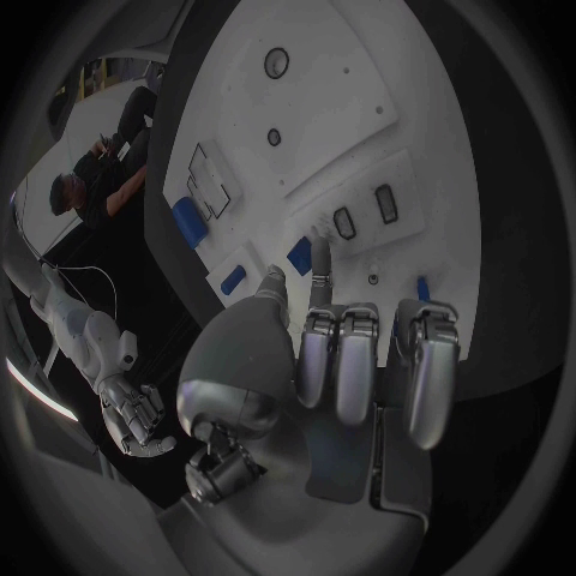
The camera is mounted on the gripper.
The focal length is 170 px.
range to the surface at column 199, row 256 - 29.4 centimetres.
the surface at column 192, row 214 z distance from camera - 21.4 centimetres.
distant one of the surface at column 208, row 264, the surface at column 243, row 207 - The surface at column 208, row 264.
camera range gap the surface at column 250, row 233 over the surface at column 223, row 149 - 4.9 centimetres.
measured depth of the surface at column 251, row 237 - 20.2 centimetres.
line length the surface at column 199, row 256 to the surface at column 208, row 264 - 2.6 centimetres.
the surface at column 243, row 207 to the surface at column 223, row 149 dist - 6.0 centimetres.
